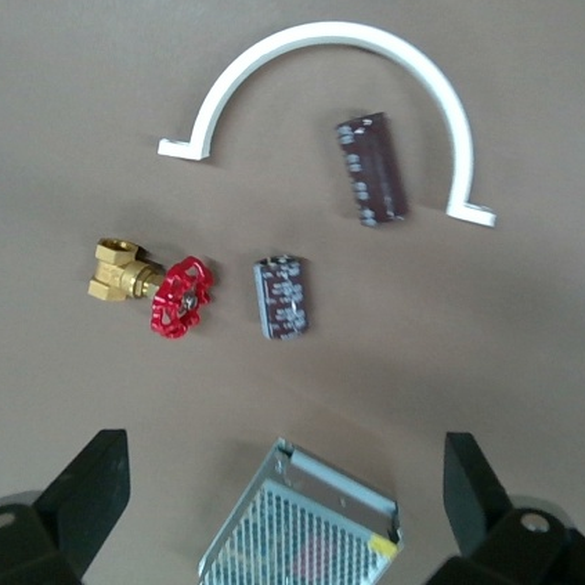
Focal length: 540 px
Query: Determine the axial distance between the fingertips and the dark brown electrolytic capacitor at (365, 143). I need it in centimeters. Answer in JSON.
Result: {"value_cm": 14.7}
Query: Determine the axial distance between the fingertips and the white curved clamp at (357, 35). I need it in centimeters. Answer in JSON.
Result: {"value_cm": 14.4}
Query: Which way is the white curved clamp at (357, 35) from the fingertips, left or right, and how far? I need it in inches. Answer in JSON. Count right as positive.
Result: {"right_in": 1.2}
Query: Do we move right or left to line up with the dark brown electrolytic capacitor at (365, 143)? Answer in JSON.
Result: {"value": "right"}
